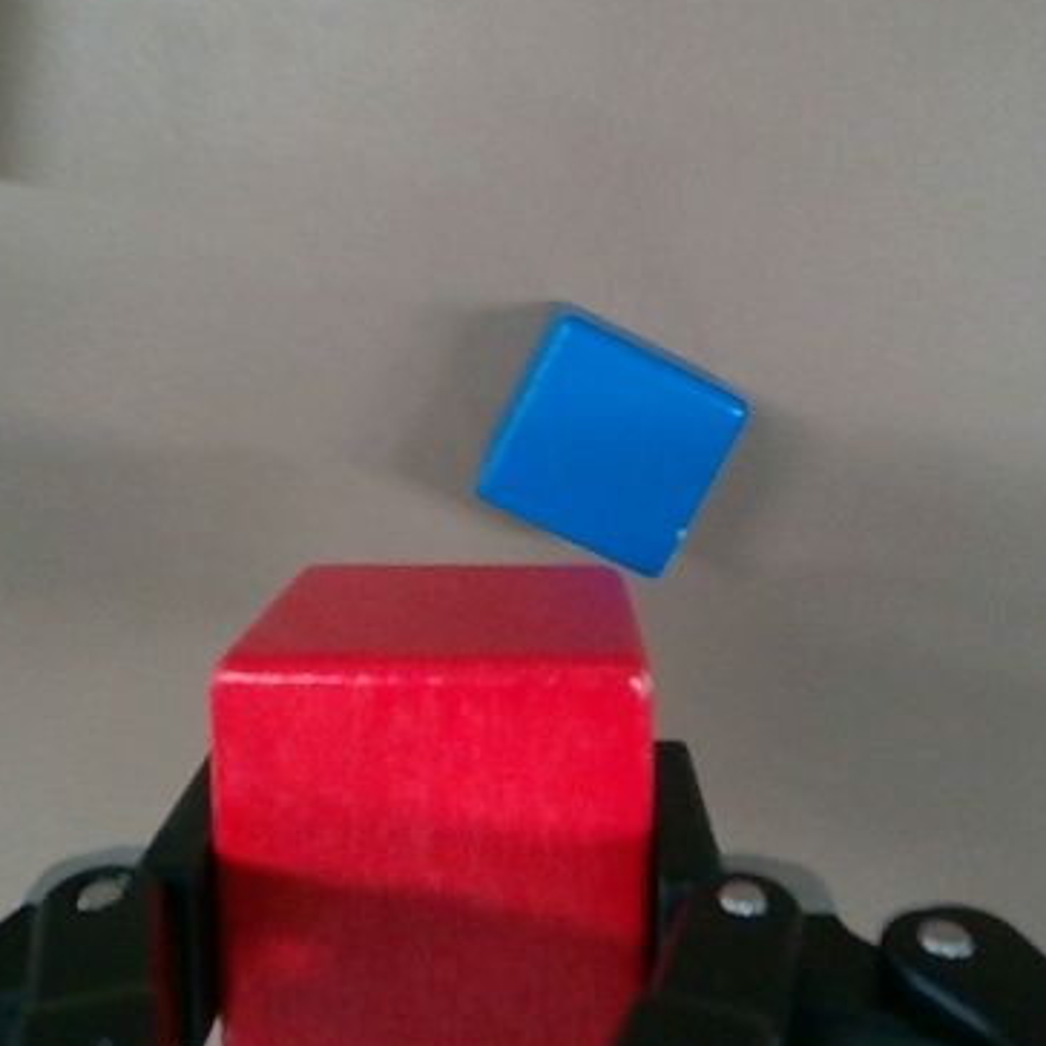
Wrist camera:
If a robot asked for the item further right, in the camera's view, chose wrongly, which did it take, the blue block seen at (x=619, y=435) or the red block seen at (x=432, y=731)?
The red block.

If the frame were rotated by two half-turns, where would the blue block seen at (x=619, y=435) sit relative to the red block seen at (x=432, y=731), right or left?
Right.

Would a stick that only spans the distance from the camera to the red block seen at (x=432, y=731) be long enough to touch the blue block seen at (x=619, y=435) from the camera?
No.

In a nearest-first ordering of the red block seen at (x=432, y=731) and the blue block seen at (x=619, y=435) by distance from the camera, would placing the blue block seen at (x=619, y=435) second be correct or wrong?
Correct.

